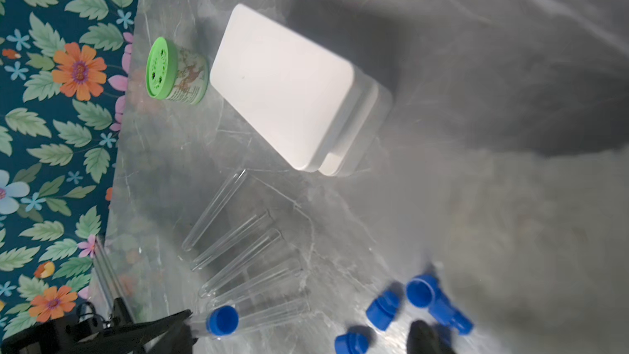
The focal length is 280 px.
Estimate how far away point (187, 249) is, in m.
0.37
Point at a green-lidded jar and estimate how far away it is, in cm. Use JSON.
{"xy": [177, 79], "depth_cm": 32.8}
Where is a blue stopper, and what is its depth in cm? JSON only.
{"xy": [382, 311], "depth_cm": 17.6}
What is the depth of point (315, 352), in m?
0.22
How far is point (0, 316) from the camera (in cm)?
62.6
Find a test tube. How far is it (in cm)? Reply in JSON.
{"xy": [235, 180], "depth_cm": 30.4}
